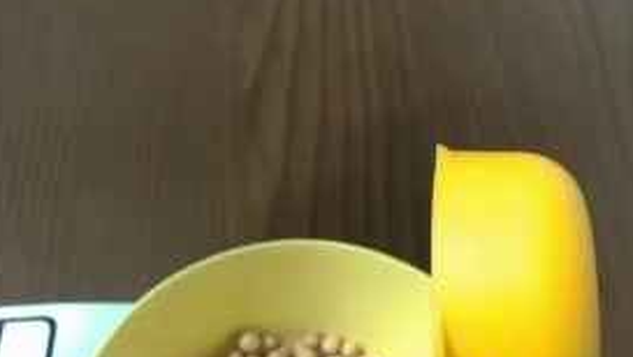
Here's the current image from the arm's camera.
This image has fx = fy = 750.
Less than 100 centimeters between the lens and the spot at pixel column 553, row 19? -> Yes.
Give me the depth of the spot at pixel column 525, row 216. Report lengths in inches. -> ~5.2 inches.
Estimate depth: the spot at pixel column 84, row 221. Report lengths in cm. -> ~32.2 centimeters.
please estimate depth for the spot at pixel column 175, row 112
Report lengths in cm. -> ~36.5 centimeters.
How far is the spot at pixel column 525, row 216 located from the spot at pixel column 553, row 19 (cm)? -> ~34.6 centimeters.
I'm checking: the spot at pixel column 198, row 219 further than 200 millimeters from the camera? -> Yes.
